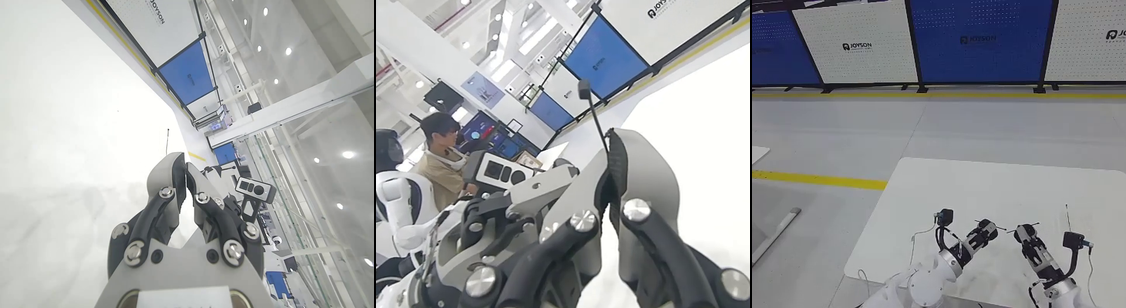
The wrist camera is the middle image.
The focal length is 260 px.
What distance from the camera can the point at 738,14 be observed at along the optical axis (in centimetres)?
171.8

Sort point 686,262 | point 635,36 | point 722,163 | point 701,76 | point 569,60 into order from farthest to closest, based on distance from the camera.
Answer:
1. point 569,60
2. point 635,36
3. point 701,76
4. point 722,163
5. point 686,262

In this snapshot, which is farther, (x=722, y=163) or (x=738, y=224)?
(x=722, y=163)

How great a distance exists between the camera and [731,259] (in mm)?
203

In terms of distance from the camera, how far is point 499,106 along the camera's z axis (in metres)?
4.00

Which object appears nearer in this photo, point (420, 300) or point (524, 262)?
point (524, 262)

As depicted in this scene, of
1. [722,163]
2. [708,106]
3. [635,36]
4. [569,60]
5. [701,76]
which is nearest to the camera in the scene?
[722,163]

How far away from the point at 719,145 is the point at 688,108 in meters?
0.16

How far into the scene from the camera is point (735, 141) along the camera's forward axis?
284mm

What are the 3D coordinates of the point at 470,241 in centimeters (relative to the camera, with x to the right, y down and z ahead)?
(-5.7, 5.9, 19.9)

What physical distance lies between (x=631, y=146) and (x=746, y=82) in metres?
0.35

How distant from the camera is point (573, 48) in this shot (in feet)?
10.60

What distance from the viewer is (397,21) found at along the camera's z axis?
360.4 centimetres

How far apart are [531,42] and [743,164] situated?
6.06 metres

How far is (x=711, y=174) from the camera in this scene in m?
0.29

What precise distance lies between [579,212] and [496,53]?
21.148 ft

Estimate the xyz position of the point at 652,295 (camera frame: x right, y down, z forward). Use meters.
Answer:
(0.028, 0.044, 0.076)

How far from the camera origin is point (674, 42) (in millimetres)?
2255

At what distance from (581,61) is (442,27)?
9.053 feet

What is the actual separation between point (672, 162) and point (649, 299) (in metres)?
0.34

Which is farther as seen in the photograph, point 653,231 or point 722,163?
point 722,163

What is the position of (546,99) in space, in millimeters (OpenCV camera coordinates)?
(-201, -925, 4532)

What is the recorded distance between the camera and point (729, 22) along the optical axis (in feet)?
6.16
